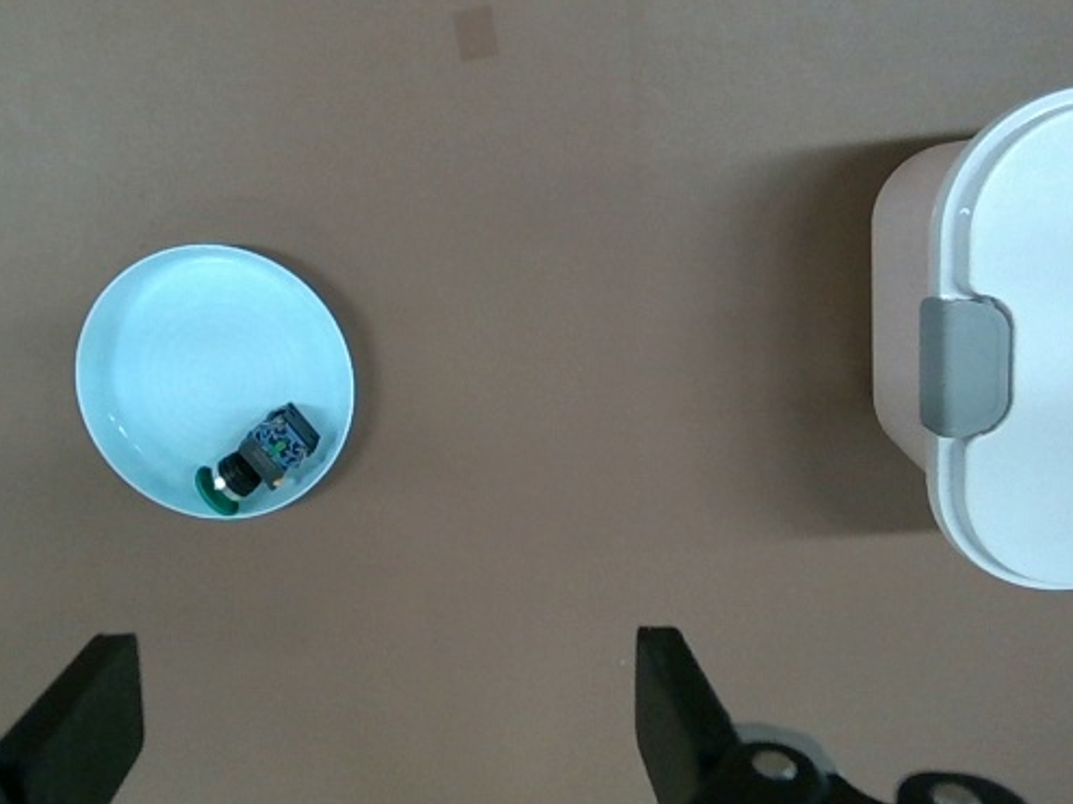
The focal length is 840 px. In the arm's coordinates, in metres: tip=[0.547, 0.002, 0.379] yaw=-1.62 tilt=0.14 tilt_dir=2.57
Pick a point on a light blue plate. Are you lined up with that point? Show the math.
Light blue plate: at (159, 341)
Going straight down, the gripper lands at: (472, 299)
Offset right in the image: about -0.210 m
Offset up in the image: about -0.025 m
Image right, in the arm's axes = (cos(yaw), sin(yaw)) = (cos(-1.62), sin(-1.62)) = (-0.049, -0.999)
Image up, in the arm's axes = (-sin(yaw), cos(yaw)) = (0.999, -0.049)
Move = offset right * image right + offset up * image up = -0.210 * (-0.049, -0.999) + (-0.025) * (0.999, -0.049) = (-0.015, 0.211) m
New position = tip + move = (0.547, 0.002) + (-0.015, 0.211) = (0.532, 0.213) m
Distance to move = sqrt((-0.015)^2 + 0.211^2) = 0.212 m
Lined up (within 0.02 m)? 0.212 >= 0.02, so no
